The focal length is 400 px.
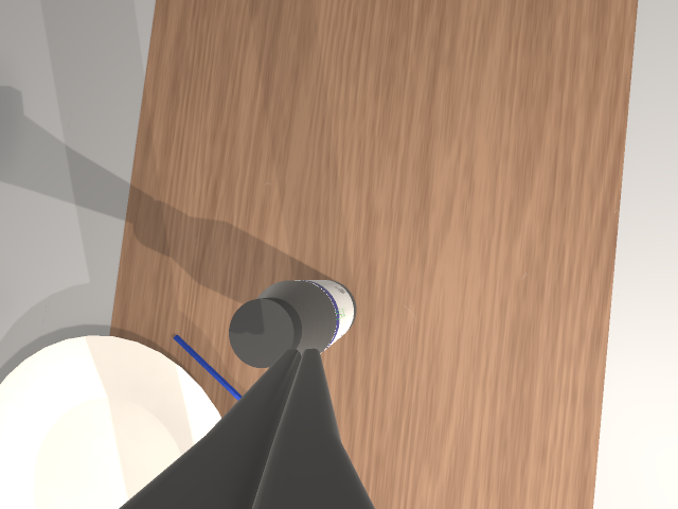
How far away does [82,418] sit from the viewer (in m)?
0.340

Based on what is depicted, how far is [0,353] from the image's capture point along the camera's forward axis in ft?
1.194

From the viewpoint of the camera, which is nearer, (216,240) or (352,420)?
(352,420)

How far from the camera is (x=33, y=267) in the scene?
36.3 centimetres

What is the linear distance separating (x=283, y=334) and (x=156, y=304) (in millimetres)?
211

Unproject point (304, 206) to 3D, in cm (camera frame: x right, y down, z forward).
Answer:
(-2.8, -3.9, 32.0)

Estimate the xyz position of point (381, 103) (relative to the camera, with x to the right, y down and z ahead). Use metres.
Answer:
(0.034, -0.118, 0.314)

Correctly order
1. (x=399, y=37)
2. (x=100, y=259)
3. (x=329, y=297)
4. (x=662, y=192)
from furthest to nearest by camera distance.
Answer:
(x=100, y=259)
(x=399, y=37)
(x=662, y=192)
(x=329, y=297)

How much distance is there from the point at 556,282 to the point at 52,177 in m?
0.433

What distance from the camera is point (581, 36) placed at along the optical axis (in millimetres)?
290

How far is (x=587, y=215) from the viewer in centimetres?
28.2

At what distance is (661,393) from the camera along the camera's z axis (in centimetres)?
26.9

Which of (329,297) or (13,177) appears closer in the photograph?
(329,297)

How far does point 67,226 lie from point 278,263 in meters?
0.202

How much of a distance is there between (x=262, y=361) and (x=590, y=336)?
23.2 centimetres

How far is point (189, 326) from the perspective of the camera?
1.088 feet

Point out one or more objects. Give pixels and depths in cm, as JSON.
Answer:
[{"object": "bottle", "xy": [293, 322], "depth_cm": 17.4}, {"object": "plate", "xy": [94, 423], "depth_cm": 33.7}]

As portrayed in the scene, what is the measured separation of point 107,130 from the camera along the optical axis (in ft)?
1.175
